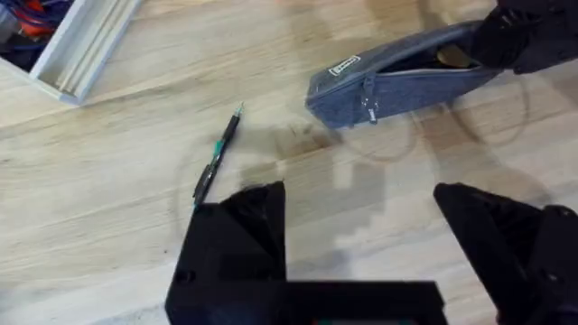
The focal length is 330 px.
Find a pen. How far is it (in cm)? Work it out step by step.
Position in the image: (218, 162)
Opposite edges: (193, 207), (241, 103)
Size in the image = sqrt((241 - 193)^2 + (207 - 103)^2) = 115 px
Physical size: about 15.1 cm
Distance = focal length * physical size / size in the image = 330 * 15.1 / 115 = 43.3 cm
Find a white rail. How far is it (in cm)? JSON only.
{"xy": [81, 45], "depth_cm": 41.6}
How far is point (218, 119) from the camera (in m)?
0.44
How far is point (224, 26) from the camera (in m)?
0.44
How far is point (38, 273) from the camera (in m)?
0.42
